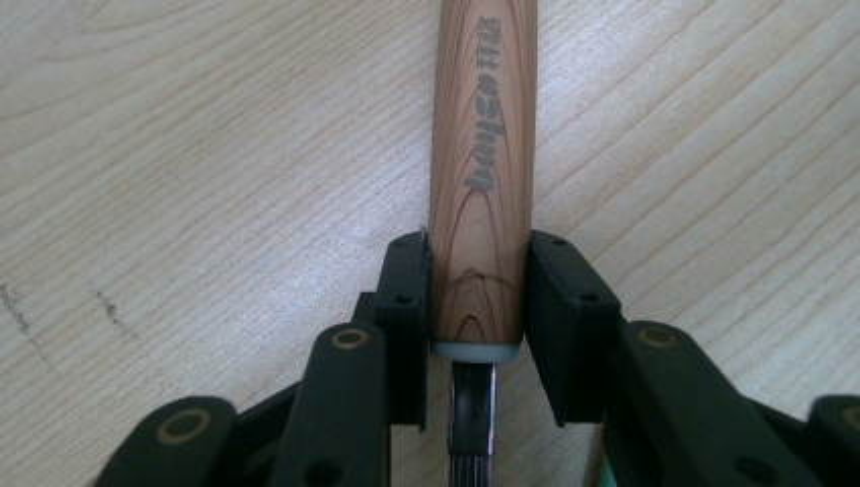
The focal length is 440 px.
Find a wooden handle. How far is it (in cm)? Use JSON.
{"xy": [487, 33], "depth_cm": 8.8}
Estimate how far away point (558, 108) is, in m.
0.114
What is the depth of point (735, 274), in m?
0.111
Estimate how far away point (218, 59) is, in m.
0.117
